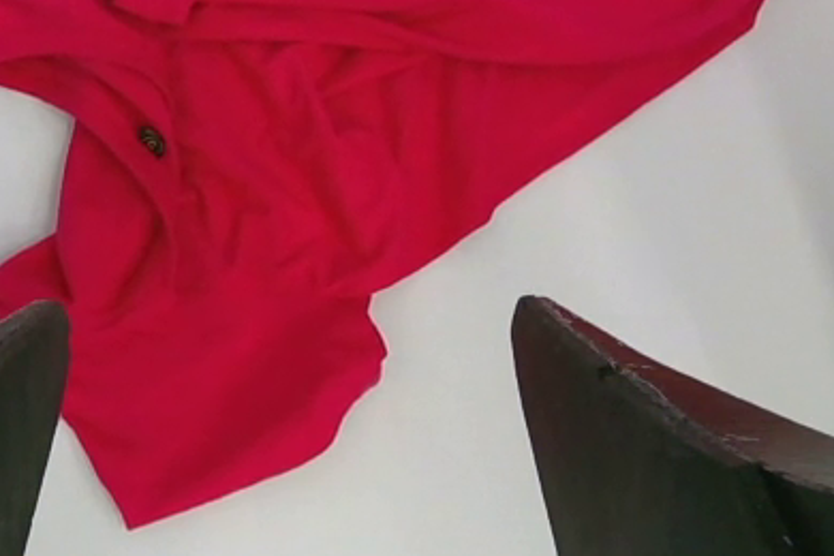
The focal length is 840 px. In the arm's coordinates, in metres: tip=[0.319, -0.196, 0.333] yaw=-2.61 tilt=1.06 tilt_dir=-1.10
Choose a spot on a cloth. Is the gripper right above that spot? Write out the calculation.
Cloth: pixel (317, 52)
Spot straight below the gripper: (234, 349)
Offset right in the picture ≈ 0.046 m
Offset up in the picture ≈ 0.168 m
Picture right, in the arm's axes = (cos(yaw), sin(yaw)) = (cos(-2.61), sin(-2.61)) = (-0.862, -0.507)
Picture up, in the arm's axes = (-sin(yaw), cos(yaw)) = (0.507, -0.862)
Move = offset right × picture right + offset up × picture up = 0.046 × (-0.862, -0.507) + 0.168 × (0.507, -0.862) = (0.046, -0.168) m
Goal = tip + move = (0.319, -0.196) + (0.046, -0.168) = (0.365, -0.364) m
Length of the move = √(0.046² + (-0.168)²) = 0.174 m
Lined up (within 0.02 m)? 0.174 ≥ 0.02, so no
